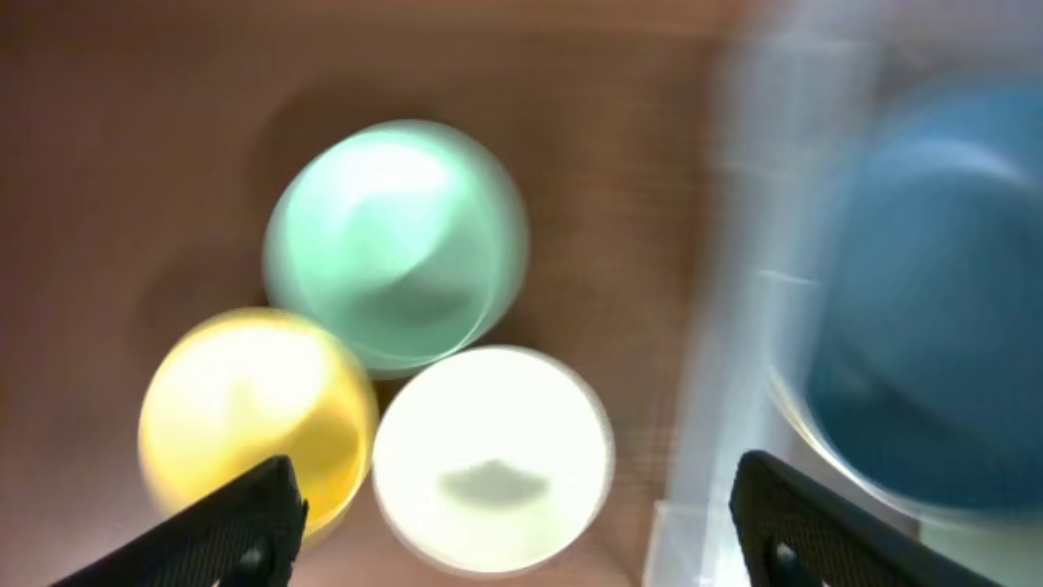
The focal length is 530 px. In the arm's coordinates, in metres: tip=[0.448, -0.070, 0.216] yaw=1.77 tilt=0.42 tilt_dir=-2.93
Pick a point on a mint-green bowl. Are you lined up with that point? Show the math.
Mint-green bowl: at (396, 242)
Where the gripper would land: (523, 347)
Offset right in the image ≈ -0.076 m
Offset up in the image ≈ 0.056 m
Image right, in the arm's axes = (cos(yaw), sin(yaw)) = (cos(1.77), sin(1.77)) = (-0.198, 0.980)
Image up, in the arm's axes = (-sin(yaw), cos(yaw)) = (-0.980, -0.198)
Move = offset right × image right + offset up × image up = -0.076 × (-0.198, 0.980) + 0.056 × (-0.980, -0.198) = (-0.040, -0.086) m
New position = tip + move = (0.448, -0.070) + (-0.040, -0.086) = (0.408, -0.156) m
Length of the move = √((-0.040)² + (-0.086)²) = 0.095 m
Lined up (within 0.02 m)? 0.095 ≥ 0.02, so no
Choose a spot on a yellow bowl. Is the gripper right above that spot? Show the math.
Yellow bowl: at (258, 393)
Where the gripper would land: (523, 347)
Offset right in the image ≈ -0.161 m
Offset up in the image ≈ -0.036 m
Image right, in the arm's axes = (cos(yaw), sin(yaw)) = (cos(1.77), sin(1.77)) = (-0.198, 0.980)
Image up, in the arm's axes = (-sin(yaw), cos(yaw)) = (-0.980, -0.198)
Move = offset right × image right + offset up × image up = -0.161 × (-0.198, 0.980) + (-0.036) × (-0.980, -0.198) = (0.067, -0.151) m
New position = tip + move = (0.448, -0.070) + (0.067, -0.151) = (0.515, -0.221) m
Length of the move = √(0.067² + (-0.151)²) = 0.165 m
Lined up (within 0.02 m)? 0.165 ≥ 0.02, so no
